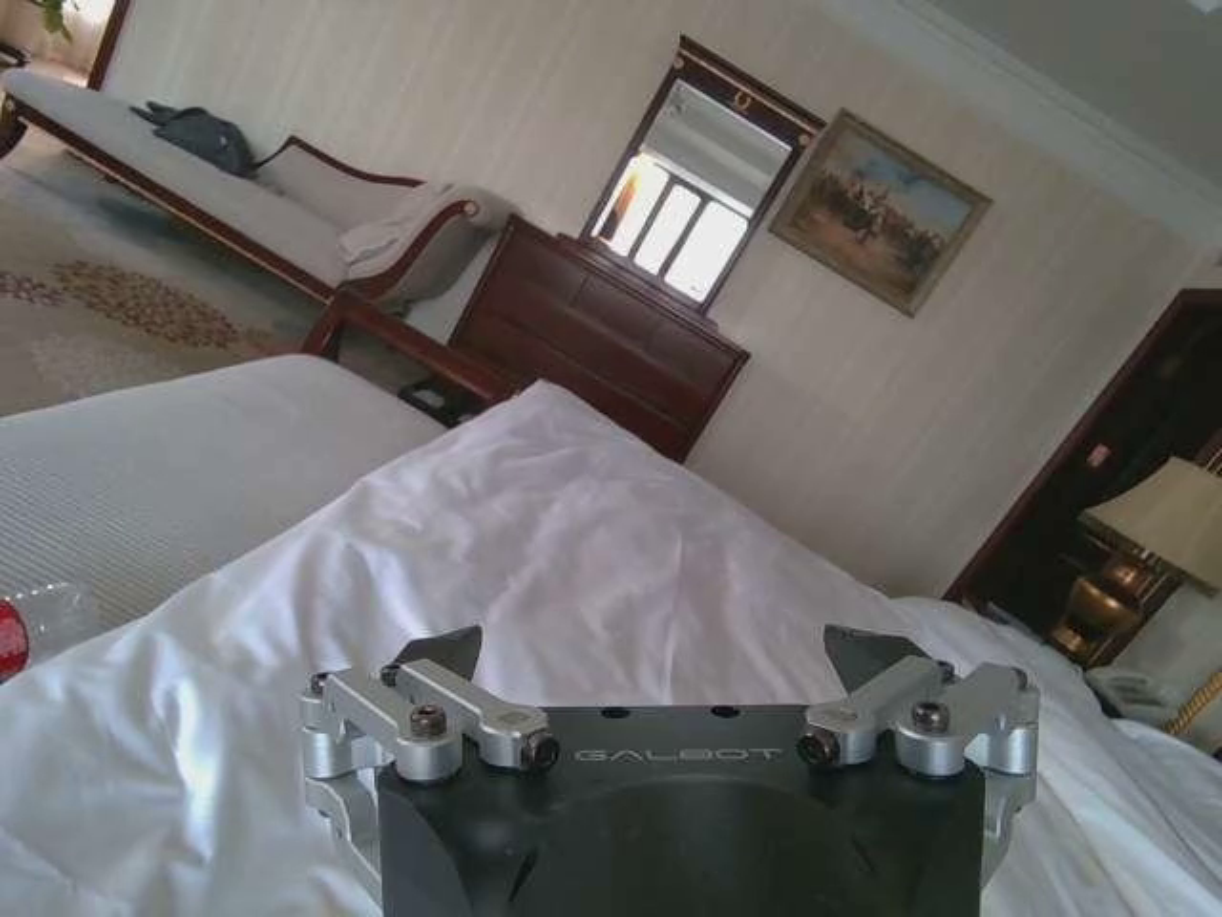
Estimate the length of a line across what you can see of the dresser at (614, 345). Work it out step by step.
Real size ≈ 113.3 cm
Edge pixels: (481, 277), (721, 400)
Size in pixels = √((721 − 481)² + (400 − 277)²) = 270 px
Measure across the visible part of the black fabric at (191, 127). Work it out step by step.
Real size ≈ 49.4 cm
Edge pixels: (147, 105), (252, 159)
Size in pixels = √((252 − 147)² + (159 − 105)²) = 118 px
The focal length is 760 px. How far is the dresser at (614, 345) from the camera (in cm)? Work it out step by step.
Depth = focal length × real size ÷ size in pixels = 760 × 113.3 ÷ 270 = 318.9 cm
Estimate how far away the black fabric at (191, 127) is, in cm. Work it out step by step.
Depth = focal length × real size ÷ size in pixels = 760 × 49.4 ÷ 118 = 318.2 cm
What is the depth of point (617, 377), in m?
3.214
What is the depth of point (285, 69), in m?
3.403
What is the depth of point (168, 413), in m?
1.122
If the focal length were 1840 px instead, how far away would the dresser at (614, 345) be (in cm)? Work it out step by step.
Depth = focal length × real size ÷ size in pixels = 1840 × 113.3 ÷ 270 = 772.1 cm
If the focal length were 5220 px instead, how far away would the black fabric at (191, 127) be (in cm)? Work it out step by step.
Depth = focal length × real size ÷ size in pixels = 5220 × 49.4 ÷ 118 = 2185.3 cm
